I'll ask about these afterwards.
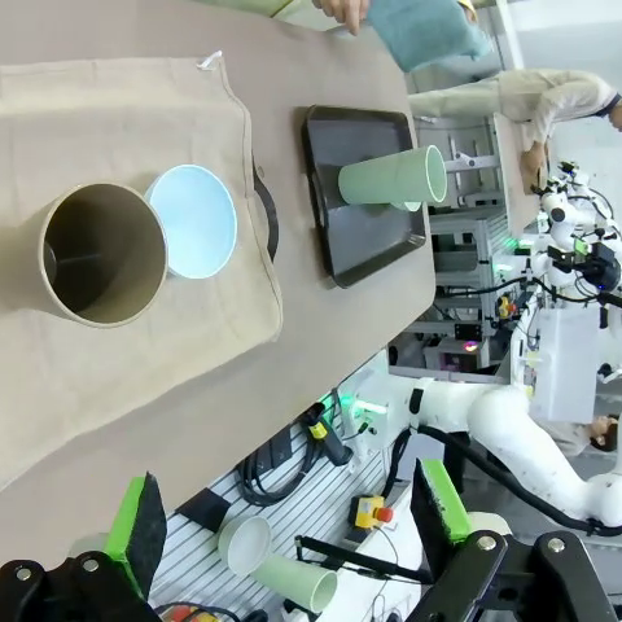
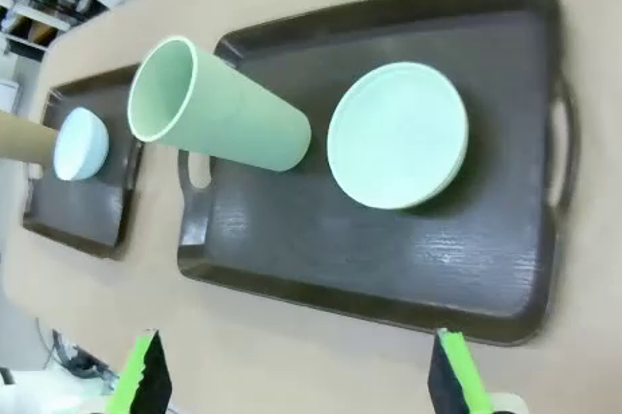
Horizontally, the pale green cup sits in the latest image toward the left.
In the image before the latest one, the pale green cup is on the right.
